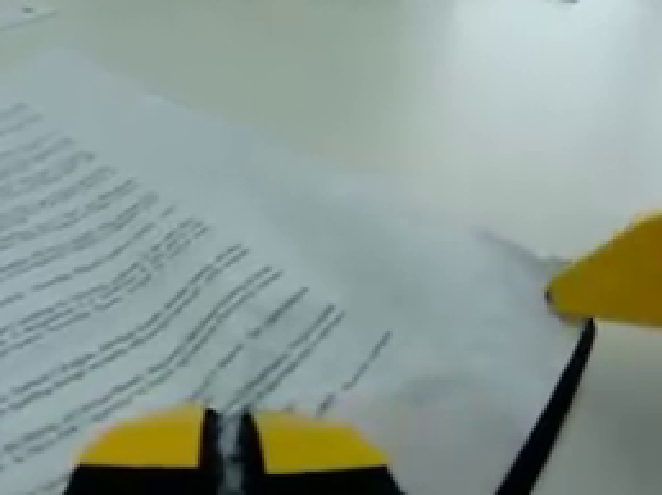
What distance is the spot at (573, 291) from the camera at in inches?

5.2

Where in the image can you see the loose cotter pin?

not in this picture

